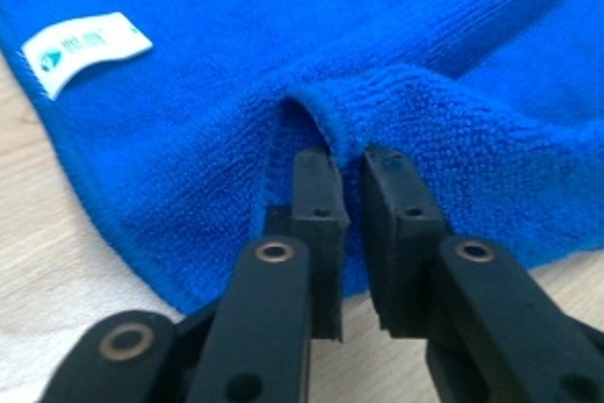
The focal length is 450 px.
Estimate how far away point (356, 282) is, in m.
0.098
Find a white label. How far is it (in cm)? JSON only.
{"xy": [85, 46], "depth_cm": 13.8}
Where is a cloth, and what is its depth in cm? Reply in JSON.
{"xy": [440, 116], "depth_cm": 11.1}
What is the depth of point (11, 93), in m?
0.130
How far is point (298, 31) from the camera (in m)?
0.156
